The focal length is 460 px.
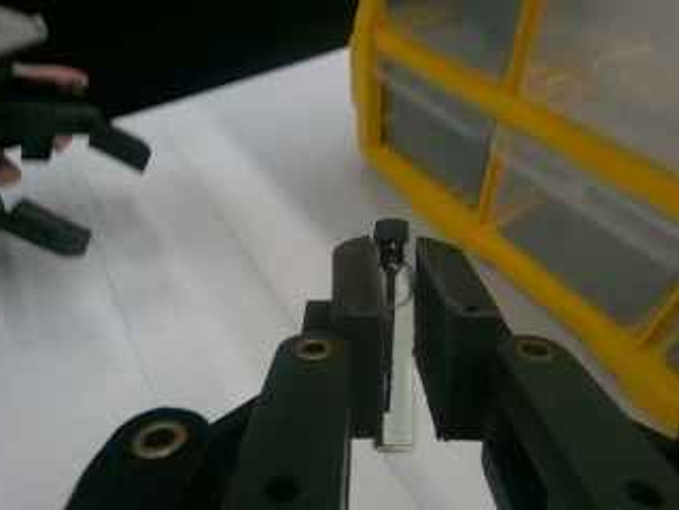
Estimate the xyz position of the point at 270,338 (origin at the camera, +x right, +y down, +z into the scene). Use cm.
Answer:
(-4.3, 5.3, 29.2)

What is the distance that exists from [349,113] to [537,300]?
27.8 cm

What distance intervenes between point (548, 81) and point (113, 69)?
115.0 cm

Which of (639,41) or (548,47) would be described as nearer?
(639,41)

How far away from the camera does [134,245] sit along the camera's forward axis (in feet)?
1.158

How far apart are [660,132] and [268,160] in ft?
1.011

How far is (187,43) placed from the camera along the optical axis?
3.814ft

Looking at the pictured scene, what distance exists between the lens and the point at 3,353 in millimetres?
291

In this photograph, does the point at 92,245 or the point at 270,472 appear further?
the point at 92,245

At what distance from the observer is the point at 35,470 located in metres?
0.243

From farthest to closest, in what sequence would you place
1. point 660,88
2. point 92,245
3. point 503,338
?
point 92,245 → point 660,88 → point 503,338

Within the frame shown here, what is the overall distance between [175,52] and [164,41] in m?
0.035

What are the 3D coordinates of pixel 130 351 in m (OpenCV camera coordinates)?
(-0.130, 0.060, 0.289)

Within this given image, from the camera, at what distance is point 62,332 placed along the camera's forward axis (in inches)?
11.85

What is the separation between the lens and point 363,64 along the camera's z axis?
1.128 feet

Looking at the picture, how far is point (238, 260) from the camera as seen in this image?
0.339 m

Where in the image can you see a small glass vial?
[395,351]

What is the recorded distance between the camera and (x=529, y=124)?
9.45 inches
